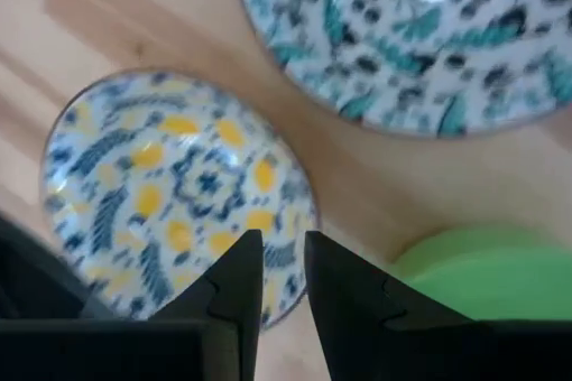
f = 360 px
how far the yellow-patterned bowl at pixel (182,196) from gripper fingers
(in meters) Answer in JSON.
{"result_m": 0.098}
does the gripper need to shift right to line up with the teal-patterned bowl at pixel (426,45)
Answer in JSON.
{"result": true}
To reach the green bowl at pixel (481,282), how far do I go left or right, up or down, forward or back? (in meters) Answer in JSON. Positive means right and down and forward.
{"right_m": 0.081, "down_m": 0.030, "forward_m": 0.023}
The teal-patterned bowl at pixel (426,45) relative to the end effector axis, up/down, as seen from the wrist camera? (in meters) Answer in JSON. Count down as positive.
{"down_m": -0.057}
